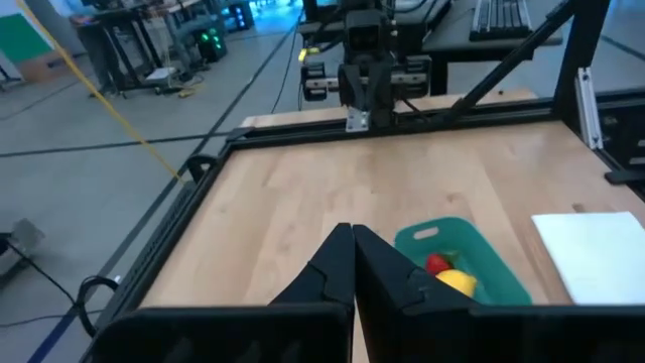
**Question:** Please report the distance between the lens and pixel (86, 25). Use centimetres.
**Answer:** It's about 374 centimeters away.

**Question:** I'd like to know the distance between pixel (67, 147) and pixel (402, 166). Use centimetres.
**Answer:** About 382 centimeters, straight-line.

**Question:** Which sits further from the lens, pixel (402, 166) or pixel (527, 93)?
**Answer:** Pixel (527, 93) is the more distant one.

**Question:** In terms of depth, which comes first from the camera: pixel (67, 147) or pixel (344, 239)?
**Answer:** Going with pixel (344, 239).

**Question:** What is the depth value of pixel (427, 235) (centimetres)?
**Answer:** Looks like 45 centimeters.

